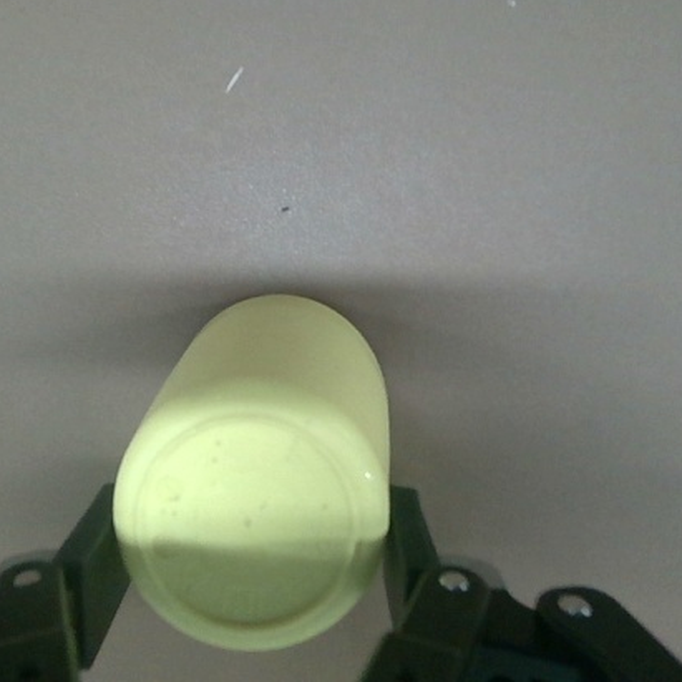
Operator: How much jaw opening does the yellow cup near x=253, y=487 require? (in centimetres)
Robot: 5.6
